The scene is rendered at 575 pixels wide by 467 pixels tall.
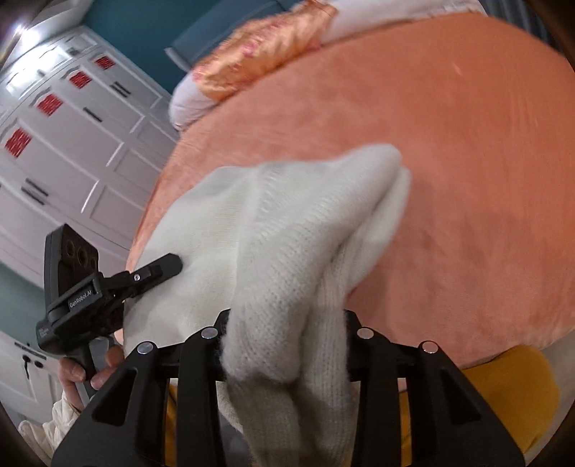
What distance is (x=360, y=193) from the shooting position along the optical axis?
0.12m

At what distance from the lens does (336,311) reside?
0.310 feet

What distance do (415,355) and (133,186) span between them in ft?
5.73

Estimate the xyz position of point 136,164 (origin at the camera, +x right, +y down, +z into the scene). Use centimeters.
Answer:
(-115.0, -54.3, 135.9)

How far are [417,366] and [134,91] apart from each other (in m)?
2.42

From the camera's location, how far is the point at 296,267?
3.88 inches

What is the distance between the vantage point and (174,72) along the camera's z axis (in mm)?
1477

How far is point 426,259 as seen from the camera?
7.15 inches

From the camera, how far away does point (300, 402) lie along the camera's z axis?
0.07 m

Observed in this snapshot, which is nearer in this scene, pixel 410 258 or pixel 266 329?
pixel 266 329

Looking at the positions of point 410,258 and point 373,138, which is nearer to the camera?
point 410,258

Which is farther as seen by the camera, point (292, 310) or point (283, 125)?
point (283, 125)

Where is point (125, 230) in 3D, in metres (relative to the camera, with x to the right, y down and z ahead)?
(-1.070, -0.033, 1.189)

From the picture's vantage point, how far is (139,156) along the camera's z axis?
1.39 m

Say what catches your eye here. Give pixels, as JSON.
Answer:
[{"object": "garment", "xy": [287, 223]}, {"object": "orange satin pillow", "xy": [263, 44]}]

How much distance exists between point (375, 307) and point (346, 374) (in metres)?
0.14

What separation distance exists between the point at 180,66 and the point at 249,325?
87.49 inches

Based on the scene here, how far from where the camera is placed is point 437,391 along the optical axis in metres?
0.04
